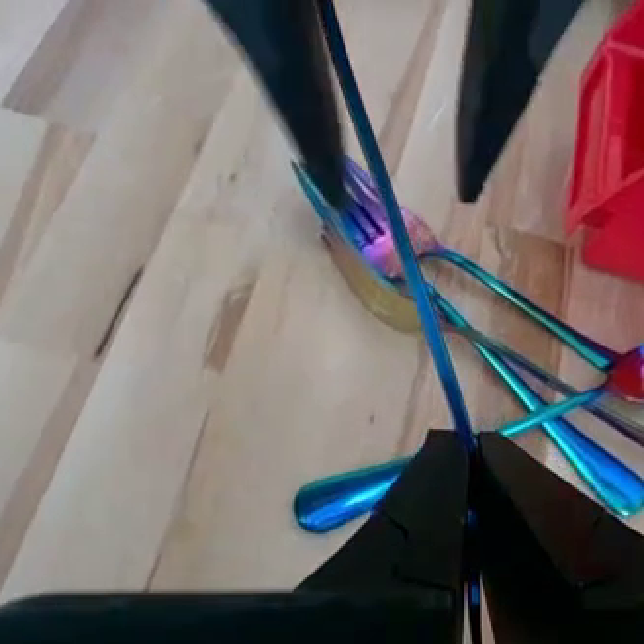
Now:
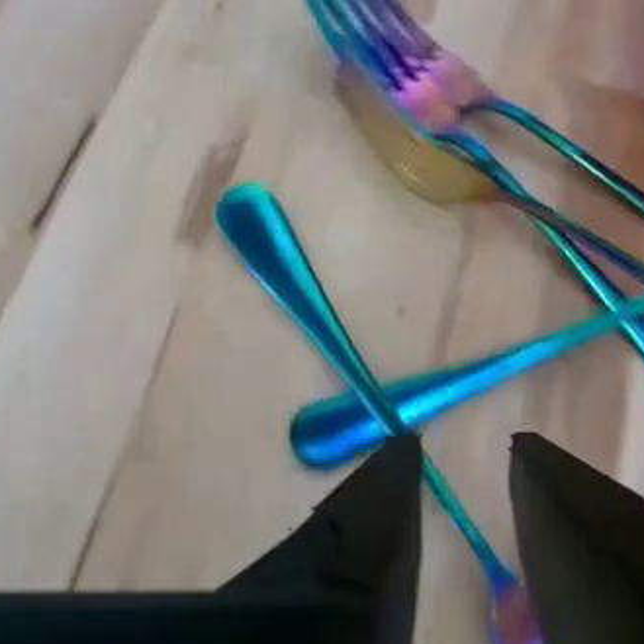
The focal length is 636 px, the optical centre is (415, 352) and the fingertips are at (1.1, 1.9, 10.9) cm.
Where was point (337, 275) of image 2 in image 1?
[327, 389]
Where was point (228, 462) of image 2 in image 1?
[248, 530]
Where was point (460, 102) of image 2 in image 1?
[416, 252]
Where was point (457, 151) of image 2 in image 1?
[414, 291]
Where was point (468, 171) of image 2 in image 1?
[423, 307]
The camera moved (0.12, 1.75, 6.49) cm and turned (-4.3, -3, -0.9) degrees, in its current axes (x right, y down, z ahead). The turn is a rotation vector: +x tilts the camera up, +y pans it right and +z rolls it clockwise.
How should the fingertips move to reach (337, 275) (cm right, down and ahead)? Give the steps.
Same point in image 1: (327, 389)
Lens distortion: small
With the camera's turn undone = (327, 389) rotated by (4.3, 3, 0.9) degrees = (361, 340)
Shift in y = 340 − 275 = 65 px
Pixels from centre = 340 − 352 = -12 px
Depth = (focal length × move down − pixels from centre × move ahead) / shift = (636 × 1.75 − (-12) × 6.49) / 65 = (1113 − (-77.88)) / 65 = 1190.88 / 65 = 18.3 cm
Right of the camera = (x − centre x) × depth / focal length = (337 − 415) × 18.3 / 636 = -2.2 cm
Down from the camera = (y − centre y) × depth / focal length = (275 − 352) × 18.3 / 636 = -2.2 cm
Offset = (right, down, depth) − fingertips = (-2.2, -2.2, 18.3) − (1.1, 1.9, 10.9) = (-3.3, -4.1, 7.4) cm
If I closed now, would that point be between the fingertips? no
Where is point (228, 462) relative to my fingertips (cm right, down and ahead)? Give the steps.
Same point in image 1: (248, 530)
Lens distortion: small
With the camera's turn undone = (248, 530) rotated by (4.3, 3, 0.9) degrees = (283, 475)
Shift in x = 283 − 228 = 55 px
Pixels from centre = 283 − 415 = -132 px
Depth = (focal length × move right − pixels from centre × move ahead) / shift = (636 × 0.12 − (-132) × 6.49) / 55 = (76.32 − (-856.68)) / 55 = 933 / 55 = 17.0 cm
Right of the camera = (x − centre x) × depth / focal length = (228 − 415) × 17.0 / 636 = -5.0 cm
Down from the camera = (y − centre y) × depth / focal length = (462 − 352) × 17.0 / 636 = 2.9 cm
Offset = (right, down, depth) − fingertips = (-5.0, 2.9, 17.0) − (1.1, 1.9, 10.9) = (-6.1, 1.0, 6.1) cm
If I closed now, would that point be between the fingertips? no
